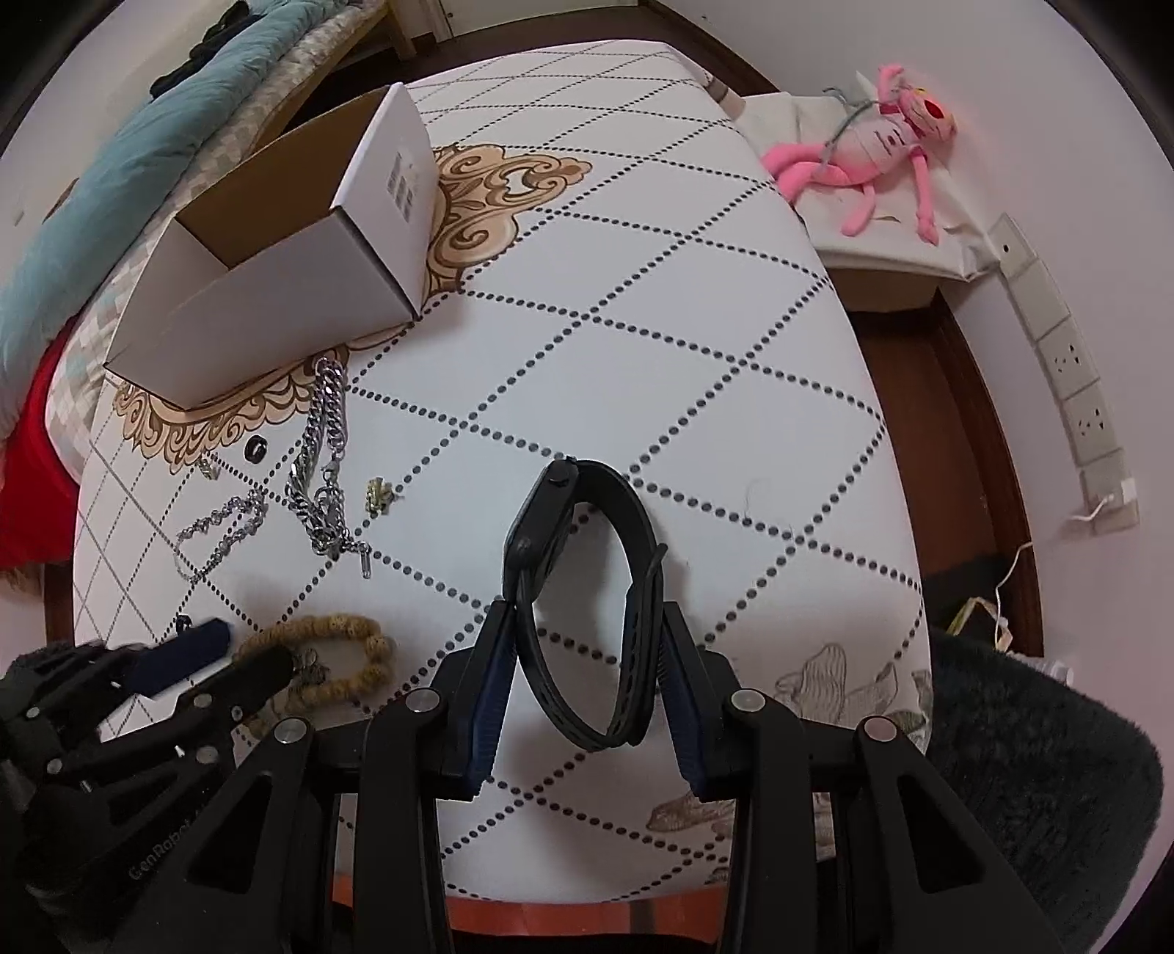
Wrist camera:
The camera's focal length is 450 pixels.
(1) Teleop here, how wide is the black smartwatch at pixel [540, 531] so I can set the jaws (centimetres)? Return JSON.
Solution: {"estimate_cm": 4.1}
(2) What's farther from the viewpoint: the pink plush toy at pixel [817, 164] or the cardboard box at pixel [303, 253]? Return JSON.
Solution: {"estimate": "pink plush toy"}
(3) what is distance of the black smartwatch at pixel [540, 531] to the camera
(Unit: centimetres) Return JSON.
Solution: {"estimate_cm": 12.1}
